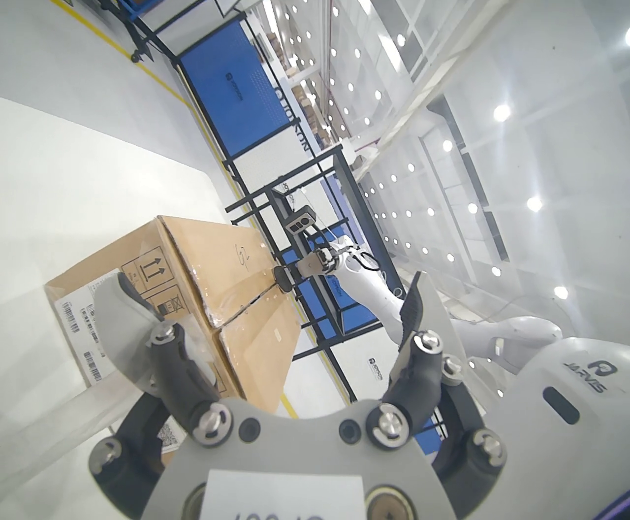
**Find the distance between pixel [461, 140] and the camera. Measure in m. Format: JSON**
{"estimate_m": 4.259}

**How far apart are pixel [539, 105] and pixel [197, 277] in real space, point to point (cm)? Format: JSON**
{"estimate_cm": 501.4}

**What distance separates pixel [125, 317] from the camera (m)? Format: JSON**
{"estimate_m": 0.079}

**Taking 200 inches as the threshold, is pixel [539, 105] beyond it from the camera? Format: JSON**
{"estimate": false}

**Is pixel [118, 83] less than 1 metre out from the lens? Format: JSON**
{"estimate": false}

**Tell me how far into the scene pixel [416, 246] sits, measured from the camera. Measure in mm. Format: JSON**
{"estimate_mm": 6092}

